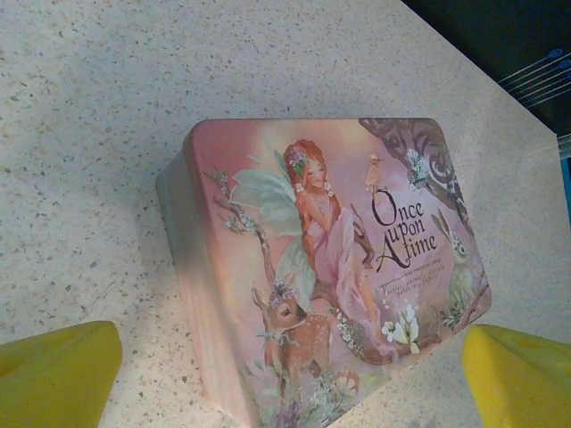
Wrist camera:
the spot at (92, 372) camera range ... 82 millimeters
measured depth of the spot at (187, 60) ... 285 millimeters
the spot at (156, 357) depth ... 227 millimeters
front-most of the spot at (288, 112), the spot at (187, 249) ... the spot at (187, 249)
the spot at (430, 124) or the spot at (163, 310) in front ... the spot at (163, 310)
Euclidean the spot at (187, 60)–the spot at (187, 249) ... 167 millimeters
